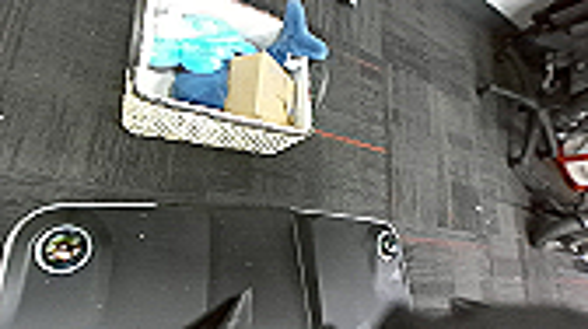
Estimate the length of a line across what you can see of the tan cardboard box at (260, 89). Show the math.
Physical size ~ 13.4 cm
Opposite edges: (257, 118), (265, 55)
Size in the image = sqrt((265 - 257)**2 + (118 - 55)**2) = 64 px
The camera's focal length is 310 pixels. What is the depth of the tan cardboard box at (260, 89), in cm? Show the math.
Depth = focal length * physical size / size in the image = 310 * 13.4 / 64 = 64.9 cm
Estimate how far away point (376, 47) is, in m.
1.218
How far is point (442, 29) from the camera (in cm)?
152.4
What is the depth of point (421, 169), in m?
1.216
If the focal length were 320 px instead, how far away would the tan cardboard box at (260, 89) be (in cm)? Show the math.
Depth = focal length * physical size / size in the image = 320 * 13.4 / 64 = 67.0 cm
